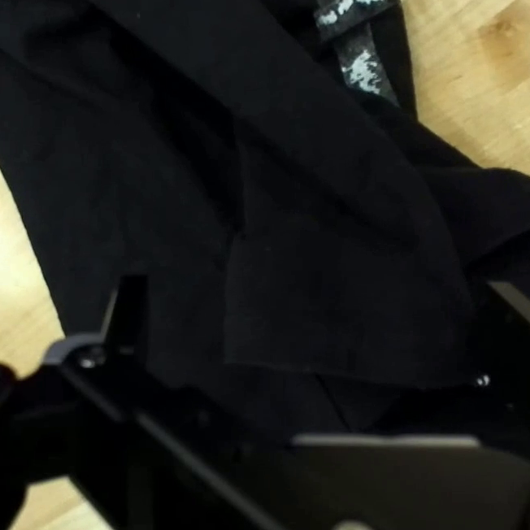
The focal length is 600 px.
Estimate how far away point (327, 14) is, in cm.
22.5
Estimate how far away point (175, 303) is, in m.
0.243
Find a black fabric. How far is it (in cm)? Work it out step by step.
Position in the image: (239, 180)
Edges: (55, 304), (391, 9)
Apparent size = √((391 - 55)² + (304 - 9)²) = 447 px
True size ≈ 17.9 cm
Distance from the camera = focal length × true size / apparent size = 600 × 17.9 / 447 = 24.0 cm
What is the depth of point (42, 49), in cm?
23.4
